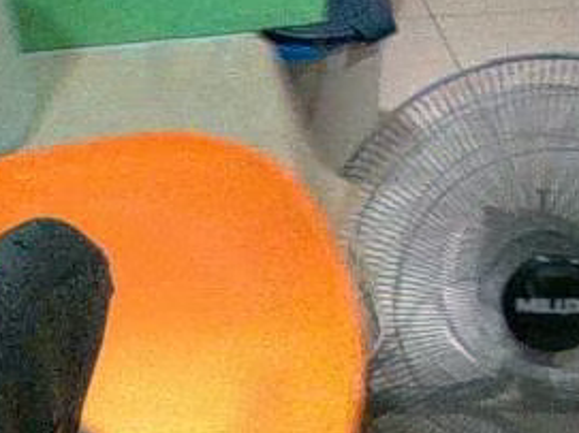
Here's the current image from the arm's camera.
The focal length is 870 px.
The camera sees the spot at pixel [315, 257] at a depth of 27.1 cm.
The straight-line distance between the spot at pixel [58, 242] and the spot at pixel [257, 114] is 29.6 cm.
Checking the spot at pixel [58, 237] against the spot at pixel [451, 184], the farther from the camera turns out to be the spot at pixel [451, 184].
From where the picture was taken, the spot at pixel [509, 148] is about 83.0 cm away.
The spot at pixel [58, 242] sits 9.4 cm from the camera.
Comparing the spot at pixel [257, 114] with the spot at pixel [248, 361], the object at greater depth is the spot at pixel [257, 114].
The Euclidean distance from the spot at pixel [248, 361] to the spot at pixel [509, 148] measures 63.0 cm.
